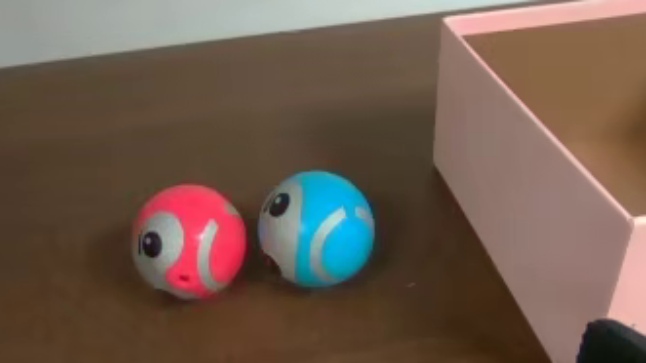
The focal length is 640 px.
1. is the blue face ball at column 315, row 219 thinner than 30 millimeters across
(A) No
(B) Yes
(A) No
